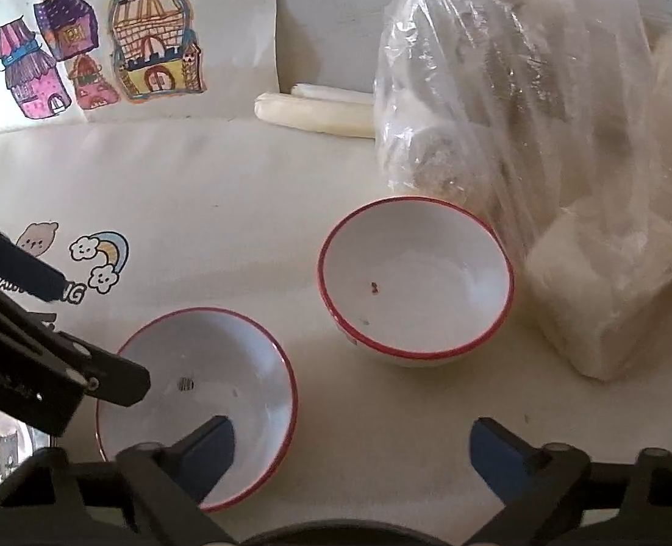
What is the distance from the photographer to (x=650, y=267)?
14.2cm

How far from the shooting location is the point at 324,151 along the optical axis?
0.301 meters

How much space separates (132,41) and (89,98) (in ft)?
0.258

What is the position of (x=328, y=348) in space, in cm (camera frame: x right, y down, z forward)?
(-0.3, 3.7, 21.9)

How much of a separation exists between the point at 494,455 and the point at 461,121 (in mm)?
151

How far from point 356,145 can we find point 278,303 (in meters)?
0.131

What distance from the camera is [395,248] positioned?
0.232 m

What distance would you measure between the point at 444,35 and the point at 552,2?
1.91 inches

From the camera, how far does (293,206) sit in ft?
0.898

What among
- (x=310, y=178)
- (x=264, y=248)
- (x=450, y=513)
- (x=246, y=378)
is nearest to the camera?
(x=450, y=513)

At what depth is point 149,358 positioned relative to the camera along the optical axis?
0.193 metres

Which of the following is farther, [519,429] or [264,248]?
[264,248]

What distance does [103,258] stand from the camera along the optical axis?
26.1cm

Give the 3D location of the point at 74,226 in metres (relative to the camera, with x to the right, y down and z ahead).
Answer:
(-0.185, -0.037, 0.280)

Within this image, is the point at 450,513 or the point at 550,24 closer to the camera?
the point at 550,24

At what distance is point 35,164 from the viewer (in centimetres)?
32.8

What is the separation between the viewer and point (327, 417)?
199mm

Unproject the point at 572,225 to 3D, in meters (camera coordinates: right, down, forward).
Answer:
(0.097, -0.021, 0.167)

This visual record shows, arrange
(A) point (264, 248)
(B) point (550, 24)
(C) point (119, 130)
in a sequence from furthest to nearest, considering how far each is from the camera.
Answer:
1. (C) point (119, 130)
2. (A) point (264, 248)
3. (B) point (550, 24)

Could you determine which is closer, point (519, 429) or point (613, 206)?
point (613, 206)

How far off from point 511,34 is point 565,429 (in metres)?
0.177

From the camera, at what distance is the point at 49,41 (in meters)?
0.283
